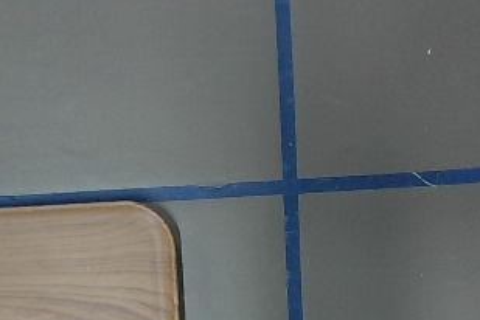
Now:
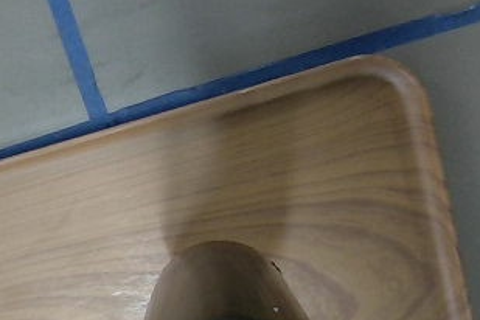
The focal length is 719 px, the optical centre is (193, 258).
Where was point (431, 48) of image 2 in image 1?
[186, 209]
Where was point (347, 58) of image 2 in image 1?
[125, 201]
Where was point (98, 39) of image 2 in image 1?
out of view
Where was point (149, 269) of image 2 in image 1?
out of view
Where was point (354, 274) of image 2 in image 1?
out of view
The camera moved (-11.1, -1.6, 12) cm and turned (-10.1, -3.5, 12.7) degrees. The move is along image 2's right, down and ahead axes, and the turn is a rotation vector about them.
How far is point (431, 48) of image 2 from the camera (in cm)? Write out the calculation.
Same point in image 1: (186, 209)
Lens distortion: small
With the camera's turn undone = (186, 209) rotated by (10.1, 3.5, -12.7) degrees = (205, 78)
Parallax in x = 205 − 431 = -226 px
Pixels from centre = 205 − 193 = 12 px
Depth = (focal length × move right − pixels from centre × move ahead) ÷ parallax = (719 × (-11.1) − 12 × 12) ÷ (-226) = (-7980.9 − 144) ÷ (-226) = -8124.9 ÷ (-226) = 36.0 cm
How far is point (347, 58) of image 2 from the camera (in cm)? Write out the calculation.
Same point in image 1: (125, 201)
Lens distortion: small
With the camera's turn undone = (125, 201) rotated by (10.1, 3.5, -12.7) degrees = (142, 84)
Parallax in x = 142 − 347 = -205 px
Pixels from centre = 142 − 193 = -51 px
Depth = (focal length × move right − pixels from centre × move ahead) ÷ parallax = (719 × (-11.1) − (-51) × 12) ÷ (-205) = (-7980.9 − (-612)) ÷ (-205) = -7368.9 ÷ (-205) = 35.9 cm
